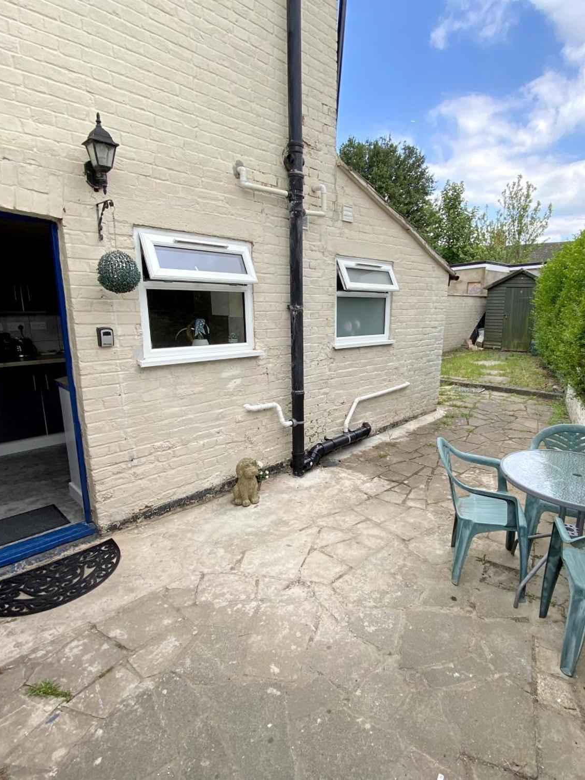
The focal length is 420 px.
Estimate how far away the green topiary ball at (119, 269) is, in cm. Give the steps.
Endpoints: (96, 272), (141, 272)
True span: about 30.9 cm
Apparent span = 141 - 96 = 45 px
Depth = focal length * true span / apparent span = 420 * 30.9 / 45 = 288.4 cm
